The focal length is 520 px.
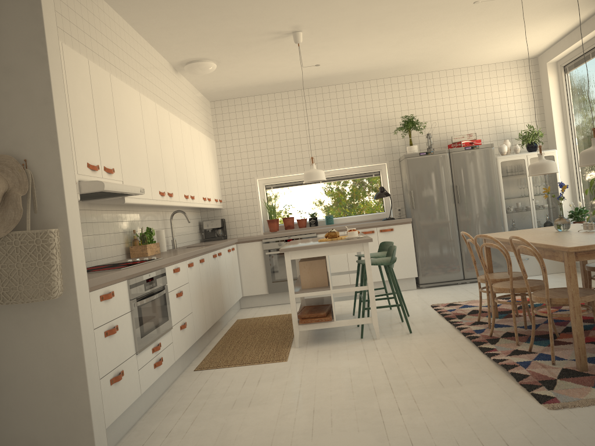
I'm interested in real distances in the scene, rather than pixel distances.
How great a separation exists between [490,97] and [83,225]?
564 cm

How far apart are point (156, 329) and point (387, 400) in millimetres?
1557

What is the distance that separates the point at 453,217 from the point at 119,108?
4408 mm

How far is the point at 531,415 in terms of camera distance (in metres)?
2.55

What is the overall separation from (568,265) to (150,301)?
101 inches

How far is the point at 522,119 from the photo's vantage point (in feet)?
23.2

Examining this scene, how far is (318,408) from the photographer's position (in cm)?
298

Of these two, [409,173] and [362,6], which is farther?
[409,173]

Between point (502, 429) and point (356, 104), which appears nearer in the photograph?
point (502, 429)

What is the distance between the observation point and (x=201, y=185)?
6177mm

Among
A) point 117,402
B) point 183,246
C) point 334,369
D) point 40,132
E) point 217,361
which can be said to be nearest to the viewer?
point 40,132

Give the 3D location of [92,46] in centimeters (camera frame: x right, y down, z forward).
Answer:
(-141, -119, 355)

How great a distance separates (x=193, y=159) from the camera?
5935mm

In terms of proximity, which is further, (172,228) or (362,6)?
(172,228)

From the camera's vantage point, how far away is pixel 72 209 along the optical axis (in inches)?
95.1

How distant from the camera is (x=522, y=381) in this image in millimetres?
2967

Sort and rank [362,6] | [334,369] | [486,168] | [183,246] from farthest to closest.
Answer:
[486,168] > [183,246] > [362,6] > [334,369]

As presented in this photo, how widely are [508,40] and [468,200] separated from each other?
1.97 meters

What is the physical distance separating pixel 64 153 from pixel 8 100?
13.5 inches

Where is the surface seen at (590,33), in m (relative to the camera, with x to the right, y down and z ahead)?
(3.24, -2.06, 5.70)

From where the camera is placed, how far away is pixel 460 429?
249cm

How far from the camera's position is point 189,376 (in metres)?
3.97

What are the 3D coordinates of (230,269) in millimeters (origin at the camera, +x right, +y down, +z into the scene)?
(-803, 603, 6220)
